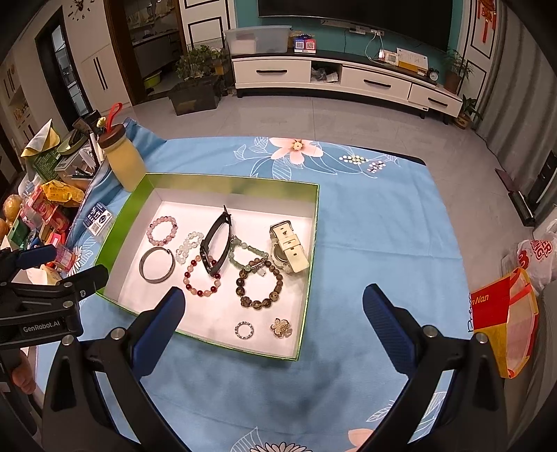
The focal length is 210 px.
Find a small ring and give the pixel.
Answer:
(244, 329)

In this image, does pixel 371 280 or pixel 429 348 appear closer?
pixel 429 348

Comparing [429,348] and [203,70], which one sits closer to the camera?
[429,348]

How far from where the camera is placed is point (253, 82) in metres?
1.430

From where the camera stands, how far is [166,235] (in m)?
0.314

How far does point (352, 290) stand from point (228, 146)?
1.209 ft

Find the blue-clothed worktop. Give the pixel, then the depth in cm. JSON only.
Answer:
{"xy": [383, 226], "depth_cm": 31.1}

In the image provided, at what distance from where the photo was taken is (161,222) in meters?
0.329

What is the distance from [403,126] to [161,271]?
1.810 m

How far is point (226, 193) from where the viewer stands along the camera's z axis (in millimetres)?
307

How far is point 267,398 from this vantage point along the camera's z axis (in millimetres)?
188

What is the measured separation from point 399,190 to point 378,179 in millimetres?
46

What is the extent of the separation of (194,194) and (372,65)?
167.0cm

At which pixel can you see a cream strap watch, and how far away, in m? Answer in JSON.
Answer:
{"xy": [289, 249], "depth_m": 0.232}

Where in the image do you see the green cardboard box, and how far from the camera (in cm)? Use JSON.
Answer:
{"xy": [122, 223], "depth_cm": 26.0}

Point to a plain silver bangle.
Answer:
(157,264)

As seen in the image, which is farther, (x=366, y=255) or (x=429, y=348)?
(x=366, y=255)

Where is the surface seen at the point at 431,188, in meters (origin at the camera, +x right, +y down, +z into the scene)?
(0.325, -0.077, 0.355)

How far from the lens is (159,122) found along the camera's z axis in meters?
1.475

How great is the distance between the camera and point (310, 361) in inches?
8.36

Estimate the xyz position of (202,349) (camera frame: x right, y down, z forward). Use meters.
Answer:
(-0.090, 0.152, 0.222)

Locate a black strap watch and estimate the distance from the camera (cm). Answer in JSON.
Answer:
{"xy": [214, 245], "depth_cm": 30.2}

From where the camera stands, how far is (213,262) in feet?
0.928
